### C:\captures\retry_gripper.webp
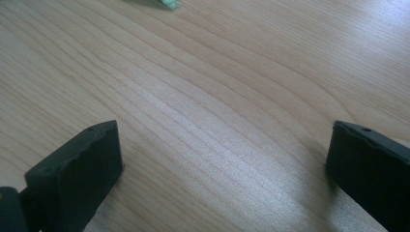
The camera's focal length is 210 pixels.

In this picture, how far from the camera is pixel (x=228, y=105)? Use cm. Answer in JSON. {"estimate_cm": 11.1}
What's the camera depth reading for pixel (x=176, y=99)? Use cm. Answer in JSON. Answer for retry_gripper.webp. {"estimate_cm": 11.2}
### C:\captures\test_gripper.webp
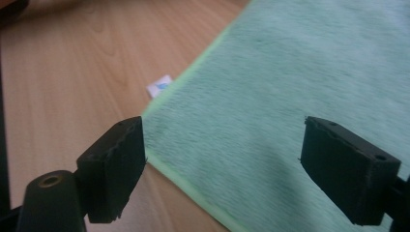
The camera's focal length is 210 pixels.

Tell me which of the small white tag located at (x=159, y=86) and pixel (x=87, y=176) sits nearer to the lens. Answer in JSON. {"estimate": "pixel (x=87, y=176)"}
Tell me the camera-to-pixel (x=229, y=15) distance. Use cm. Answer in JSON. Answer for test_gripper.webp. {"estimate_cm": 19.9}
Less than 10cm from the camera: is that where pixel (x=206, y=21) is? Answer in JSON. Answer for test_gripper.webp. {"estimate": false}
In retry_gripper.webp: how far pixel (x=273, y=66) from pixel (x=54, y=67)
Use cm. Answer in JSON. {"estimate_cm": 12.8}
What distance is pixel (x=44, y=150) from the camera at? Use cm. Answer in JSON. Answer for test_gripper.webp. {"estimate_cm": 15.5}
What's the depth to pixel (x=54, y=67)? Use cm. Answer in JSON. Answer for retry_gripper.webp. {"estimate_cm": 12.2}
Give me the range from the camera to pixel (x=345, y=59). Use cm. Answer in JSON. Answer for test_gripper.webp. {"estimate_cm": 15.9}
